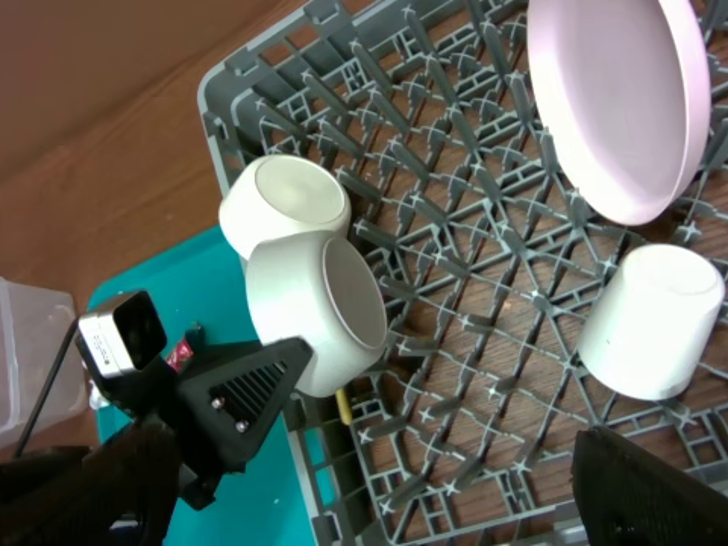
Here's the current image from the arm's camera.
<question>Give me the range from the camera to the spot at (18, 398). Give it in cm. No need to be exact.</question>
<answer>approx. 54 cm</answer>
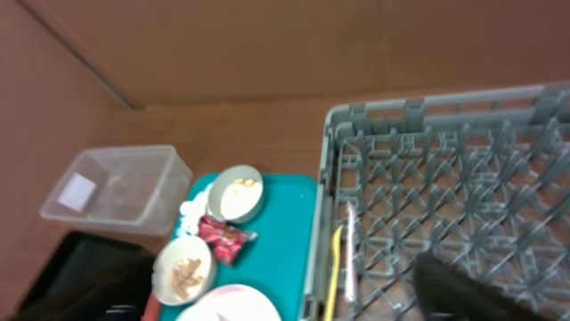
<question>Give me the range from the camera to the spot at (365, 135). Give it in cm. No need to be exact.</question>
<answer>approx. 57 cm</answer>
